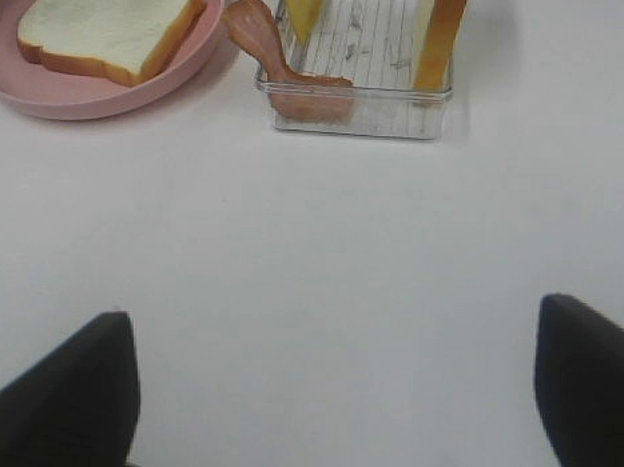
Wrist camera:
1. does the bacon strip near (269,46) fall within 22 cm of gripper tips
Yes or no?
No.
